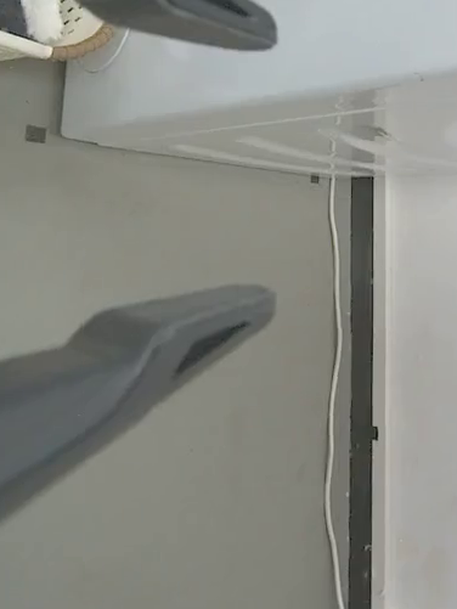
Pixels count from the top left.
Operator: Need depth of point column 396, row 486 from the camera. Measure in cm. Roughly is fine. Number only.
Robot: 93
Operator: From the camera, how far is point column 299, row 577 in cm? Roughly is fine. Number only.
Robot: 94
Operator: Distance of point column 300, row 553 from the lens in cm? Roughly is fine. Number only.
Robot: 93
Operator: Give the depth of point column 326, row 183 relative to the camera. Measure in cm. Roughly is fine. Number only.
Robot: 92
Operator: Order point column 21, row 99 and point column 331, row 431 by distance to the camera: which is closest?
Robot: point column 21, row 99
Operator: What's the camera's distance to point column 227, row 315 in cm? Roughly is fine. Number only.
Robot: 10
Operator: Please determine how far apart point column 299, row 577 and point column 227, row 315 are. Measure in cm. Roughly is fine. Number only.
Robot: 92
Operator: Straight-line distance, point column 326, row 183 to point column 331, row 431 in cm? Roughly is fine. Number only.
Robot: 37
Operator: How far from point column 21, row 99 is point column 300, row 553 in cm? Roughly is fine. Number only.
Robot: 72
